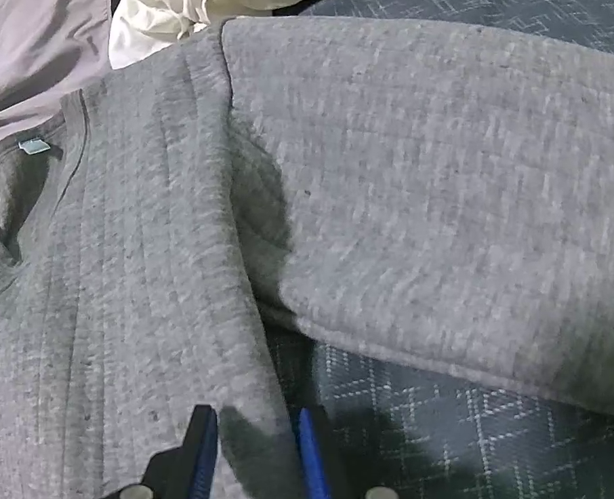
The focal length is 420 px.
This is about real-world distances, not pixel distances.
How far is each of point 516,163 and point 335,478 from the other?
0.101 metres

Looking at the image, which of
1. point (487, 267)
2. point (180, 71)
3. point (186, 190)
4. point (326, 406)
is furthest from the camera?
point (180, 71)

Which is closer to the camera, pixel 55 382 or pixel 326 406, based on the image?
pixel 326 406

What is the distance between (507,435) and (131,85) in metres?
0.278

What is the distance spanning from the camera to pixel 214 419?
0.109 m

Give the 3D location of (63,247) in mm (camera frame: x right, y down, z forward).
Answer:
(-140, -5, 212)

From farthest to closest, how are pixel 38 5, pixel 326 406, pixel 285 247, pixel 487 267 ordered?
pixel 38 5
pixel 285 247
pixel 326 406
pixel 487 267

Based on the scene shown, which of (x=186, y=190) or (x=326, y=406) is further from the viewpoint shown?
(x=186, y=190)

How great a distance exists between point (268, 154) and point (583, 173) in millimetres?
118

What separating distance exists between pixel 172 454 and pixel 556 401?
0.352ft

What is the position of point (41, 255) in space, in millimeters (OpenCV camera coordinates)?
(-165, -1, 224)

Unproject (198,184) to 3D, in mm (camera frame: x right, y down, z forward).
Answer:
(-46, -29, 174)

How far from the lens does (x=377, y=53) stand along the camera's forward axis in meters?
0.153

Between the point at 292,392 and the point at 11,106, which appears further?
the point at 11,106

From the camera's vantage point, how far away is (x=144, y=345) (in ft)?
0.511

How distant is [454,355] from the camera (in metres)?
0.105

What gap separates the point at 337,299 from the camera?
5.06 inches

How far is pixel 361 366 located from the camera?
0.132m

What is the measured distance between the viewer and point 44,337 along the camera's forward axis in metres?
0.186

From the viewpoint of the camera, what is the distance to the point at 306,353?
0.466 feet

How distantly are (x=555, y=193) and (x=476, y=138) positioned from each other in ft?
0.102

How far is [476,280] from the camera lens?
0.355 feet

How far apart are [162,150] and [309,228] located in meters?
0.098
